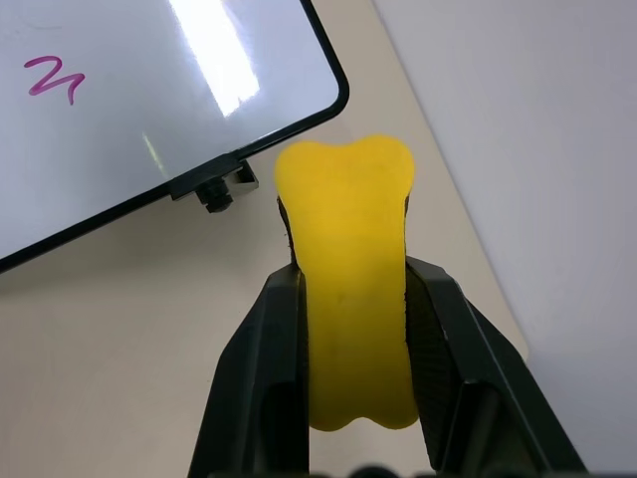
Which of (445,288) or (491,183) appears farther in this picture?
(491,183)

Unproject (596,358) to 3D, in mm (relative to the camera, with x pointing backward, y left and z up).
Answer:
(-390, -285, -120)

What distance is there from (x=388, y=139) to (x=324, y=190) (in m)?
0.02

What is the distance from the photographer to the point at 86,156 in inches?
6.41

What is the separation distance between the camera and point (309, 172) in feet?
0.30

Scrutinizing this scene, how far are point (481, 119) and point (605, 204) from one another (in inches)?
5.16

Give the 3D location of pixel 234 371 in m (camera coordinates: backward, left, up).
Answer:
(-0.064, 0.013, -0.022)

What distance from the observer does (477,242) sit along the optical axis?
0.43 m

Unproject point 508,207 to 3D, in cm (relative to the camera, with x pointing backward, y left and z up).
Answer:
(-39.7, -19.8, 3.2)

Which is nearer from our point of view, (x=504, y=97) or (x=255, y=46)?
(x=255, y=46)

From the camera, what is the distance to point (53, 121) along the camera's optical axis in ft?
0.53

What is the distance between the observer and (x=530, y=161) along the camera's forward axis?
0.36 m

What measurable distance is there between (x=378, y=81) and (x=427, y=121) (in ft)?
0.24

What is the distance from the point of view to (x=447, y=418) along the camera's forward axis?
65 millimetres

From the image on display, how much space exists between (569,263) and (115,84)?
1.315 feet

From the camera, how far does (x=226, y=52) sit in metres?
0.17

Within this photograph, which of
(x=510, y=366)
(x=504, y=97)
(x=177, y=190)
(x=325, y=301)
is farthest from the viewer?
(x=504, y=97)

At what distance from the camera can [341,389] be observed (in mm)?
82

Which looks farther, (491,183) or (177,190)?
(491,183)

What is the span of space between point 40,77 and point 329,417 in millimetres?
173

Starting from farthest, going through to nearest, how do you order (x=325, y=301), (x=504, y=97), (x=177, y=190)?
(x=504, y=97), (x=177, y=190), (x=325, y=301)

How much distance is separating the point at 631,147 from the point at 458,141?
146 mm

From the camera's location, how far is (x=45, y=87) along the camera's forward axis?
159 mm
